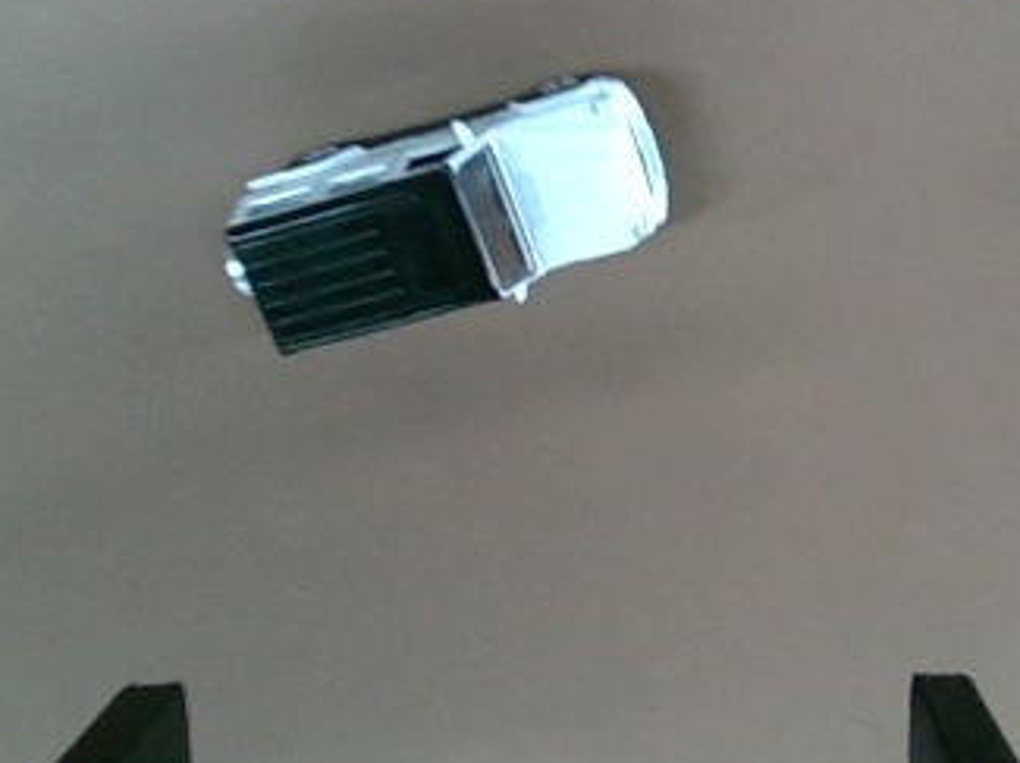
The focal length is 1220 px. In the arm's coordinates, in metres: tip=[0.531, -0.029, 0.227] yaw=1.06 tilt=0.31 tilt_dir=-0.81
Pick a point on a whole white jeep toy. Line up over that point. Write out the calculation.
Whole white jeep toy: at (453, 227)
Spot straight below the gripper: (664, 181)
Gap right in the image ≈ -0.057 m
Gap up in the image ≈ -0.004 m
Image right, in the arm's axes = (cos(yaw), sin(yaw)) = (cos(1.06), sin(1.06)) = (0.489, 0.872)
Image up, in the arm's axes = (-sin(yaw), cos(yaw)) = (-0.872, 0.489)
Move = gap right × image right + gap up × image up = -0.057 × (0.489, 0.872) + (-0.004) × (-0.872, 0.489) = (-0.024, -0.052) m
New position = tip + move = (0.531, -0.029) + (-0.024, -0.052) = (0.507, -0.081) m
Length of the move = √((-0.024)² + (-0.052)²) = 0.057 m
Lined up before moving (within 0.02 m)? 0.057 ≥ 0.02, so no
